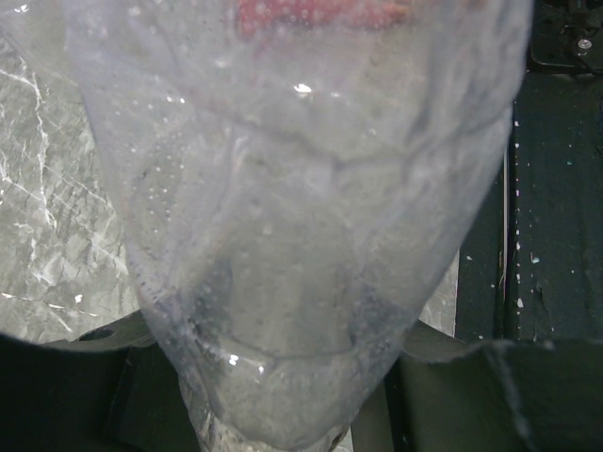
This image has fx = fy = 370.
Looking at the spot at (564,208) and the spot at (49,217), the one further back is the spot at (49,217).
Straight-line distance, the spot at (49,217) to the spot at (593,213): 40.0 centimetres.
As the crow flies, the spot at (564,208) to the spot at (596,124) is 7.9 centimetres.
